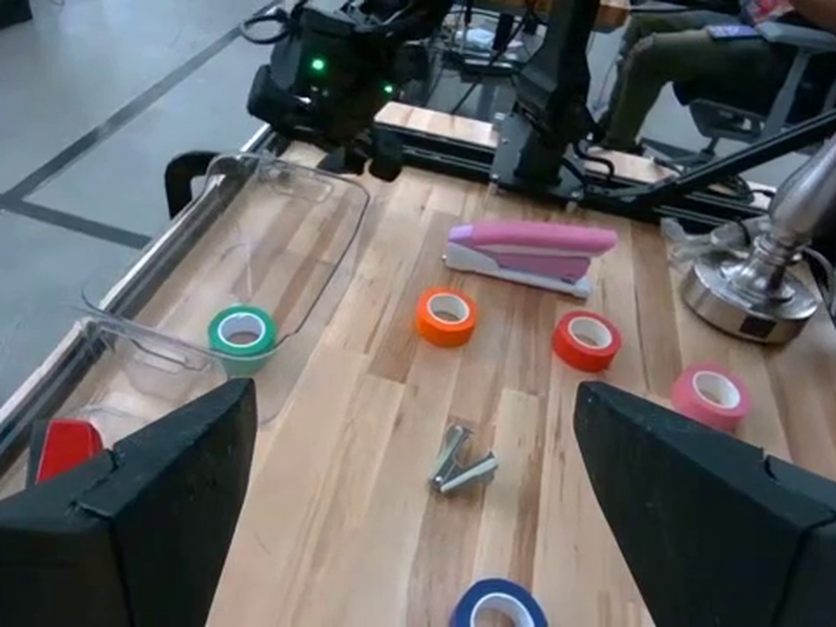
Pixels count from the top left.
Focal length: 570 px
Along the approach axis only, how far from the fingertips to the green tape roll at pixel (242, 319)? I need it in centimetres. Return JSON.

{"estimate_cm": 40}

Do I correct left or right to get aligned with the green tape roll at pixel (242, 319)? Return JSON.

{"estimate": "left"}

